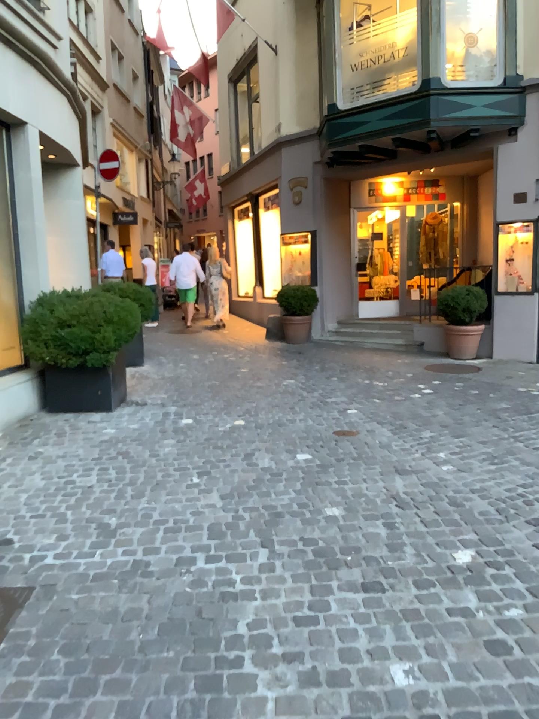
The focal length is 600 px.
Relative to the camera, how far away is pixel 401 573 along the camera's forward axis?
8.46ft

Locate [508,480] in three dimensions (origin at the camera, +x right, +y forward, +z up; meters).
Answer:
(1.47, 3.68, -0.79)

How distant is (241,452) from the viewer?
427 centimetres

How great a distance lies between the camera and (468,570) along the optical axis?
260cm

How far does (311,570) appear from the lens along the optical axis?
103 inches

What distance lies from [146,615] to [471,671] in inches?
46.4

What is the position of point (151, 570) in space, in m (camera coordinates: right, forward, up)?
(-0.51, 2.63, -0.96)

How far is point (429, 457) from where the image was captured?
13.5ft

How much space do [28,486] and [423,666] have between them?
2.60m

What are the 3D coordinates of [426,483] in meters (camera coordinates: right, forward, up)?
(0.96, 3.65, -0.80)

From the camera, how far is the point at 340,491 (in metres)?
3.52

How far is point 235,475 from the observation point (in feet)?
12.6

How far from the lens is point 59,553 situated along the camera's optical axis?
2.81 metres

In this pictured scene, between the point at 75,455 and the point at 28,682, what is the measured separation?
7.77ft

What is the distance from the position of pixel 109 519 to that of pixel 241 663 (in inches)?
54.0

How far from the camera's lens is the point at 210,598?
2406mm
